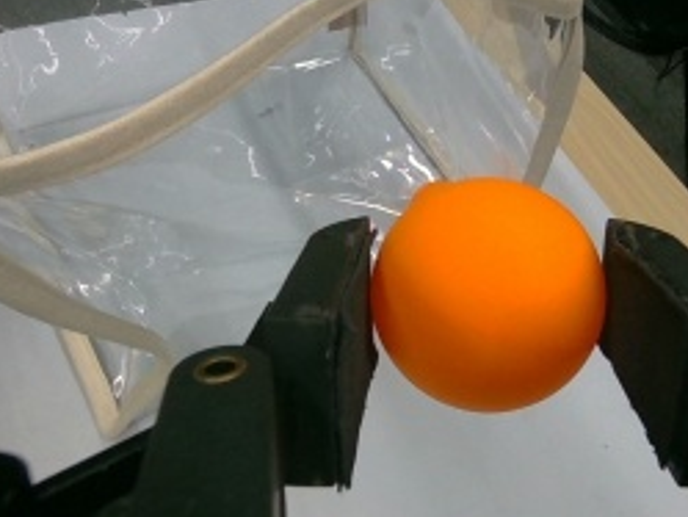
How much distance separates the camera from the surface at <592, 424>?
326 millimeters.
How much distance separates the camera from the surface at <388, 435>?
317 millimeters.
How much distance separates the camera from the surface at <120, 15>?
446 millimeters.
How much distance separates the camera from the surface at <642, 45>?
1422 millimeters.
